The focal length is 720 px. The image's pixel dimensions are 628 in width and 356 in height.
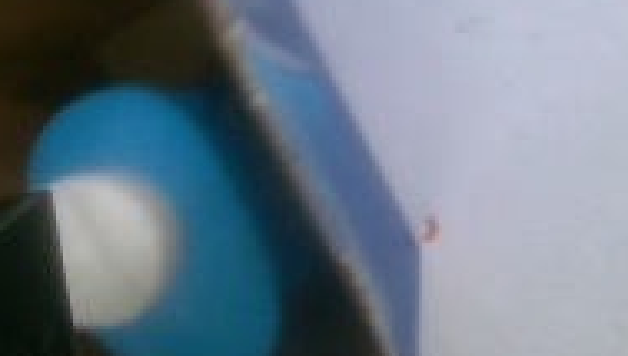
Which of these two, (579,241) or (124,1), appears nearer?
(124,1)

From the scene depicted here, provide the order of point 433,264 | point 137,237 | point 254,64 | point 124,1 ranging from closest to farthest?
1. point 137,237
2. point 254,64
3. point 124,1
4. point 433,264

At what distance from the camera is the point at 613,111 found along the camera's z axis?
31.7 cm

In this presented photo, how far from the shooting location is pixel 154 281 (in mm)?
157

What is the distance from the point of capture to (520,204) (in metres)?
0.330

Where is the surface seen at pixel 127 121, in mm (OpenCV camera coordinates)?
(-45, -14, 178)

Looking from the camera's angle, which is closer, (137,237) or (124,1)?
(137,237)

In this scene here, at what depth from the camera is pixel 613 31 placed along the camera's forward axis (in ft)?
1.023

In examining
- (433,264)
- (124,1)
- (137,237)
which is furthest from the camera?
(433,264)

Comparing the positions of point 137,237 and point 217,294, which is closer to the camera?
point 137,237

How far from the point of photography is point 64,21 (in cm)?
26.3

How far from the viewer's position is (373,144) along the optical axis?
332 mm

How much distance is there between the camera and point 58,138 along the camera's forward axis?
18.3 cm

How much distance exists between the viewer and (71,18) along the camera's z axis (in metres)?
0.263

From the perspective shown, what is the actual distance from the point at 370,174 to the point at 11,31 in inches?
5.67

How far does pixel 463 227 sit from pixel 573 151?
6.1cm

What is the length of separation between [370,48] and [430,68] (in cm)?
2.8

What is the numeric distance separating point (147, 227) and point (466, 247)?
212mm

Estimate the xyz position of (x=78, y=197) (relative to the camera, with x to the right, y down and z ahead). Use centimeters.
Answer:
(-4.9, 0.4, 15.2)

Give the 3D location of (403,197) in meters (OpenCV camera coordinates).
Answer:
(0.042, 0.010, 0.335)

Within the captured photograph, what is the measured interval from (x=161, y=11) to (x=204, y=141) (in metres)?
0.168

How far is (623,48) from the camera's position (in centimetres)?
31.2
